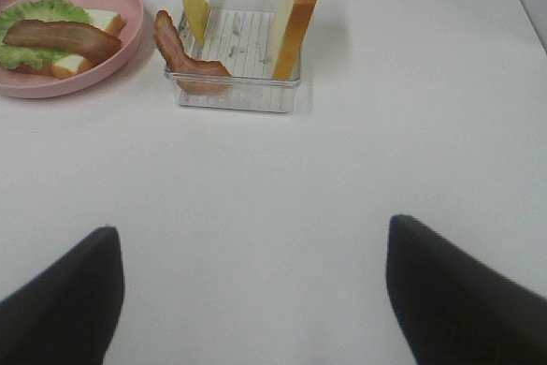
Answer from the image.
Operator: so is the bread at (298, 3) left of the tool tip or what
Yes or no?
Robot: no
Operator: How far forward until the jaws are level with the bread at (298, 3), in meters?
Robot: 0.336 m
